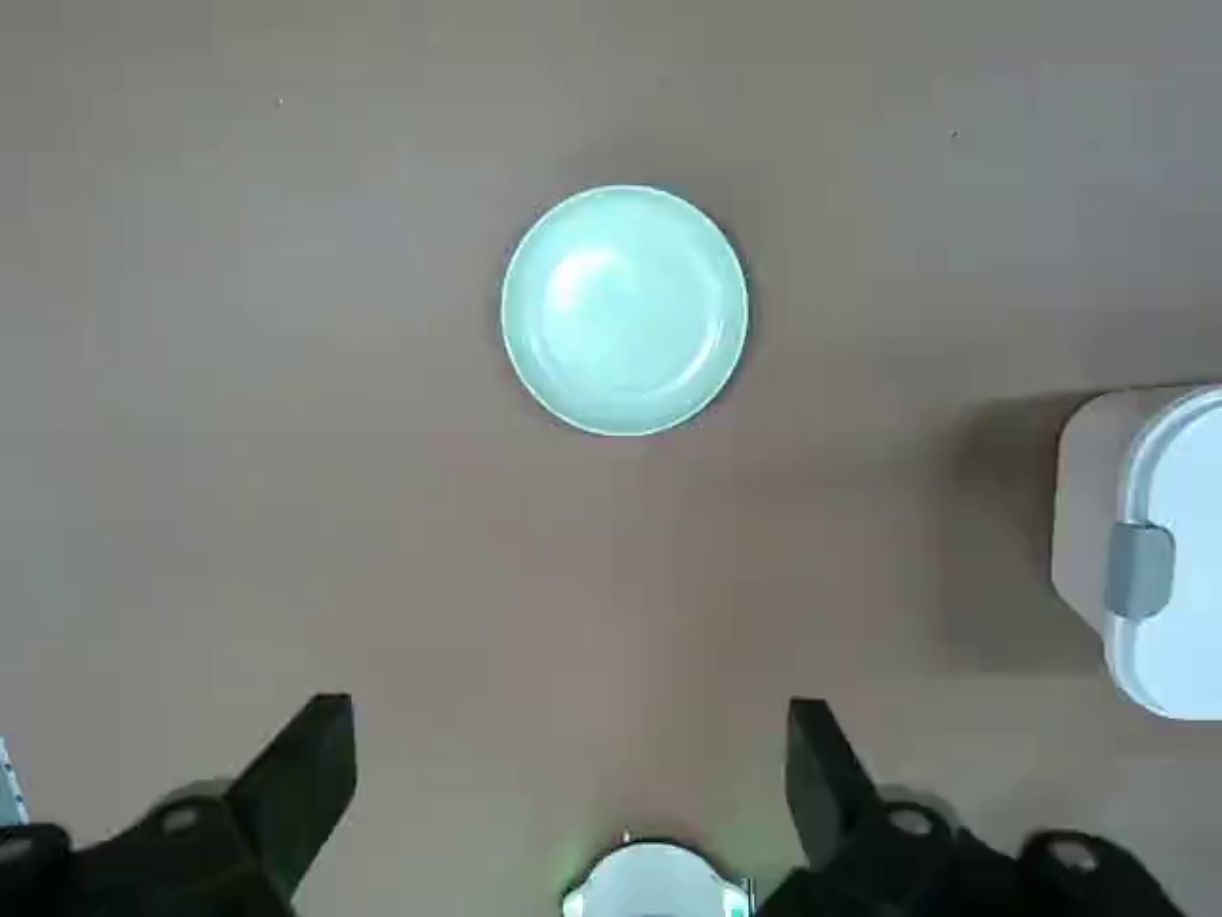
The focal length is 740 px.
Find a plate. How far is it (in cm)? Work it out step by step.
Location: (625, 312)
Edges: (625, 186), (625, 434)
Size in the image = 434 - 186 = 248 px
Real size ~ 19.9 cm
Distance from the camera = focal length * real size / size in the image = 740 * 19.9 / 248 = 59.4 cm
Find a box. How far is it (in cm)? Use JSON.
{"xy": [1146, 554], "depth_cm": 48.6}
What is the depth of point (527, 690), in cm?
71.2
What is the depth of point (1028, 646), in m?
0.67
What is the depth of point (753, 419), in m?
0.64
